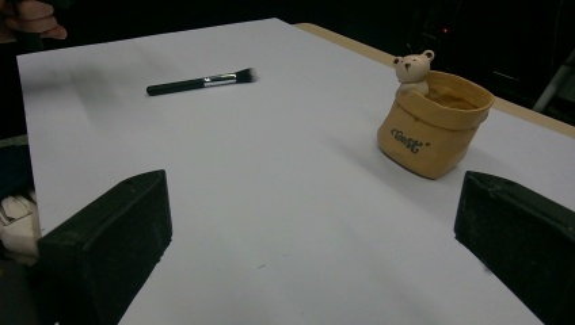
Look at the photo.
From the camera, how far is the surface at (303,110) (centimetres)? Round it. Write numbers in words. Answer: thirty-eight centimetres
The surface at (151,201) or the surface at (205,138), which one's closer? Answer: the surface at (151,201)
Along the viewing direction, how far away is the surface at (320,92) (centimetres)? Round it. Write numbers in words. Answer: forty-two centimetres
